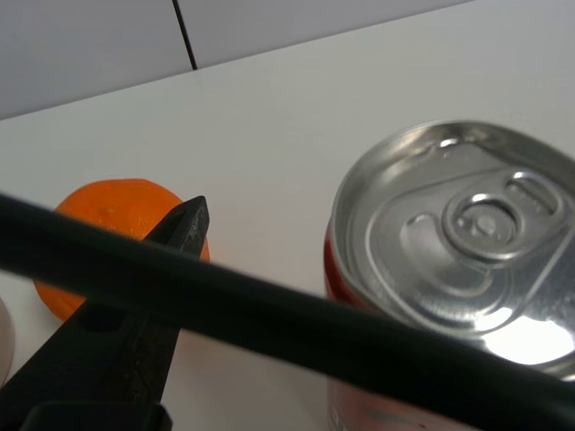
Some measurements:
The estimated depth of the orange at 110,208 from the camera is 7.3 in.
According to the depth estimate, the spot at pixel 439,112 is 12.0 in from the camera.
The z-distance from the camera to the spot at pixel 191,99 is 13.2 in.
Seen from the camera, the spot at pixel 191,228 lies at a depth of 4.1 in.
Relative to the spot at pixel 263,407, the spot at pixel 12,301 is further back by 1.8 in.
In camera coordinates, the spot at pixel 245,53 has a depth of 14.2 in.
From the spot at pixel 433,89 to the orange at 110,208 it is 10.2 in.
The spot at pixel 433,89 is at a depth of 12.7 in.
